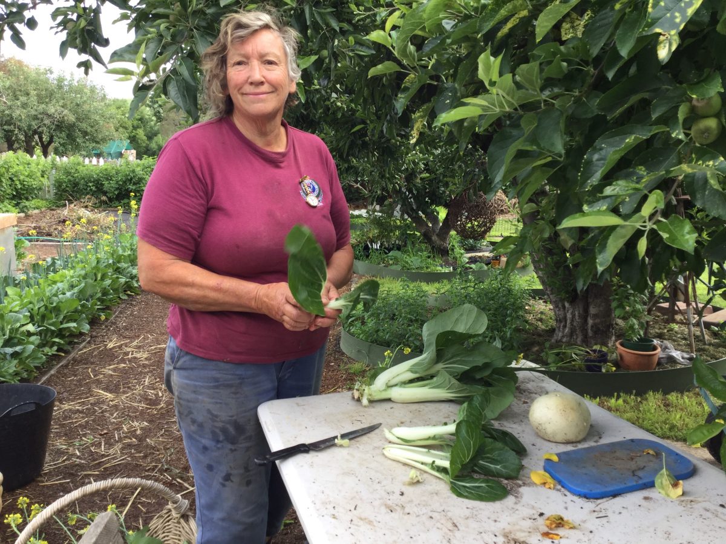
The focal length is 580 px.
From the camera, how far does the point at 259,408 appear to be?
6.43 ft

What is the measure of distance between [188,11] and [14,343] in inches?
157

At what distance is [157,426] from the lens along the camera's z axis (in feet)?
14.1

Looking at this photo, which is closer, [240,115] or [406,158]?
[240,115]

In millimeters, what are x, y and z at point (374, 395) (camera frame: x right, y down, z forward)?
(38, 423, 2002)

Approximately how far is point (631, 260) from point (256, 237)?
3.69 feet

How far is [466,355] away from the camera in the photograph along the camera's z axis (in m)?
1.96

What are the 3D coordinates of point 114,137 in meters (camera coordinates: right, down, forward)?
(-19.24, -10.40, 45.00)

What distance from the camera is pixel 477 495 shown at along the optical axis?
56.7 inches

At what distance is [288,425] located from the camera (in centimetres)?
181

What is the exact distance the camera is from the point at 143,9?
1863mm

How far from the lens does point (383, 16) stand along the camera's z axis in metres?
2.28

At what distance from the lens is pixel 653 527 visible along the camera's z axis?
52.8 inches

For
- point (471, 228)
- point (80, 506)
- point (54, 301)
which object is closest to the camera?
point (80, 506)

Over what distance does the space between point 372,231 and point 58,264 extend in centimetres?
520

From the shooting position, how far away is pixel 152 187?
1.87 m

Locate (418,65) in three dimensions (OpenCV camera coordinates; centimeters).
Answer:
(18, -68, 193)

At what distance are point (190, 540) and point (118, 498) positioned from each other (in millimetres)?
1129

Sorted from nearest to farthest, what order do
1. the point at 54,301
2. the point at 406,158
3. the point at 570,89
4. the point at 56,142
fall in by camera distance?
the point at 570,89 → the point at 54,301 → the point at 406,158 → the point at 56,142

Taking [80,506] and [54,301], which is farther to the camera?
[54,301]

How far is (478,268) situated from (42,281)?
5526mm

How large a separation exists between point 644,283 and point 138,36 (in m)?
1.66

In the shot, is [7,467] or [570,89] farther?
[7,467]
